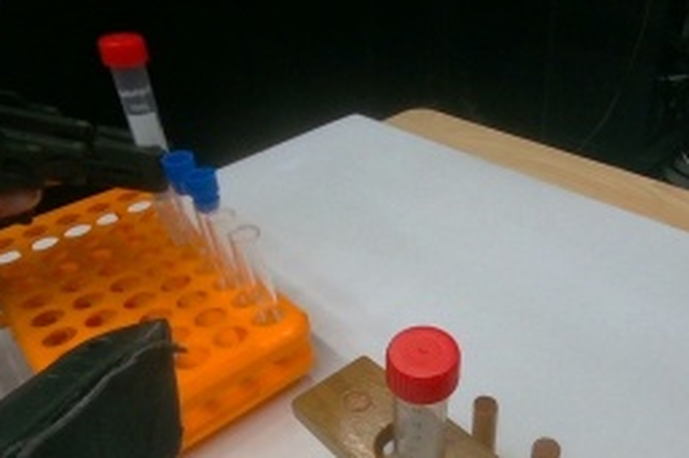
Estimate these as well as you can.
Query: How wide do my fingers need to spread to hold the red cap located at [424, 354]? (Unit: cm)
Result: 1.9 cm
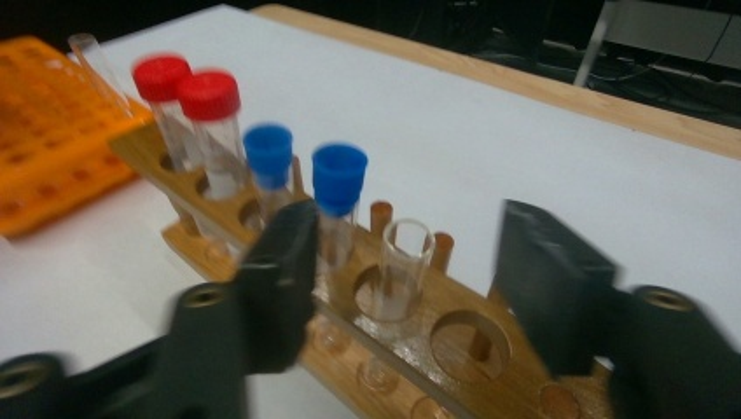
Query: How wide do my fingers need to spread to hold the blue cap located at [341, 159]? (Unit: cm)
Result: 1.4 cm
